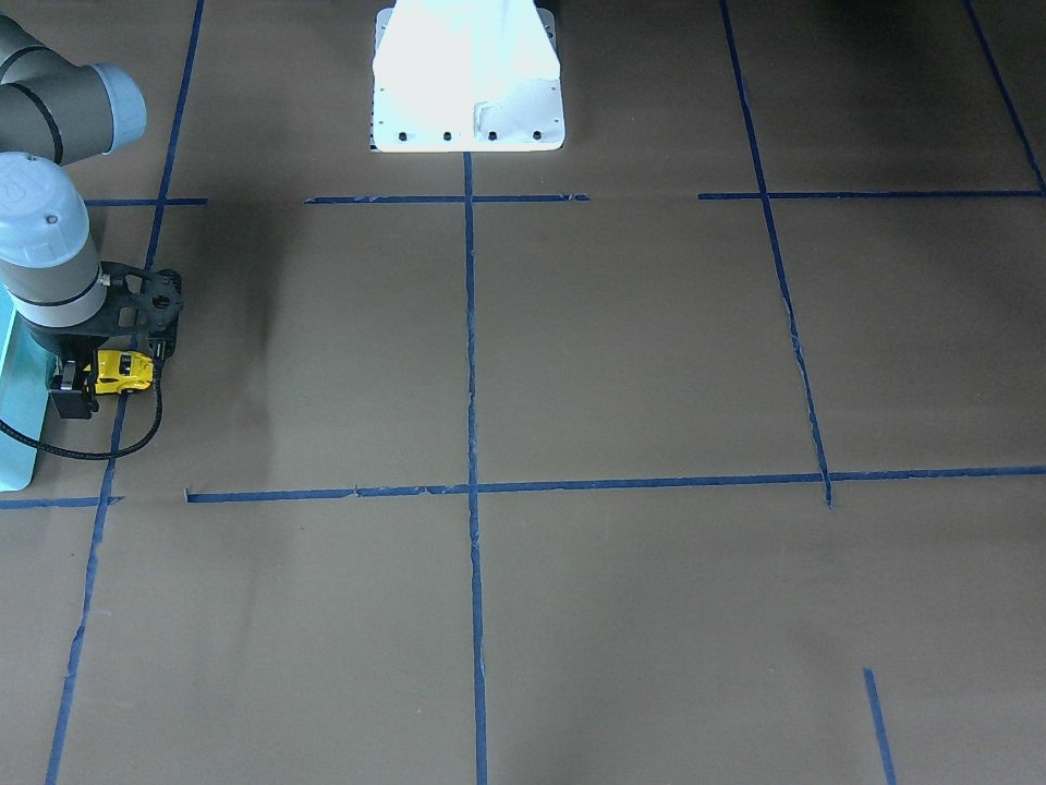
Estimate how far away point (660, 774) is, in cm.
72.4
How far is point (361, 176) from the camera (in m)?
1.007
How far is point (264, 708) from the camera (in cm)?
73.5
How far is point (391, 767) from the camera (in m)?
0.721
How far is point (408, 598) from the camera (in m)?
0.781
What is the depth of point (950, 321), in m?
0.952
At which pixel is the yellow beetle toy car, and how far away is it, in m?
(119, 371), 0.840 m
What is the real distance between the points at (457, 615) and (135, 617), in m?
0.324
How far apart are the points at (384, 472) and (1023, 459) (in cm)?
74.0
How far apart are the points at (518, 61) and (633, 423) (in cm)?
55.3
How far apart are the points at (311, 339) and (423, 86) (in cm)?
41.1
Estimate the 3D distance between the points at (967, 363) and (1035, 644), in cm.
33.0
